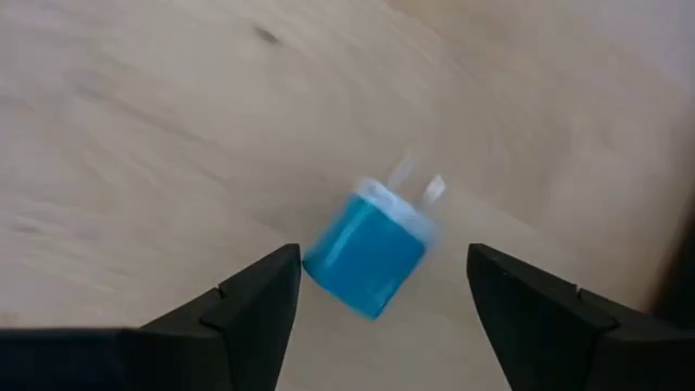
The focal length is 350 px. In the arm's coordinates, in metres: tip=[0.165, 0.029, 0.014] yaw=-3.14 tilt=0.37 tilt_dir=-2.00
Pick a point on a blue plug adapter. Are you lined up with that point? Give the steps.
Blue plug adapter: pixel (367, 253)
Where the gripper would land: (383, 256)
Gap right in the image ≈ -0.004 m
Gap up in the image ≈ 0.001 m
Image right, in the arm's axes = (cos(yaw), sin(yaw)) = (cos(-3.14), sin(-3.14)) = (-1.000, -0.002)
Image up, in the arm's axes = (-sin(yaw), cos(yaw)) = (0.002, -1.000)
Move = gap right * image right + gap up * image up = -0.004 * (-1.000, -0.002) + 0.001 * (0.002, -1.000) = (0.004, -0.001) m
Goal = tip + move = (0.165, 0.029) + (0.004, -0.001) = (0.169, 0.028) m
Length of the move = sqrt(0.004^2 + (-0.001)^2) = 0.004 m
Lined up (within 0.02 m)? 0.004 < 0.02, so yes
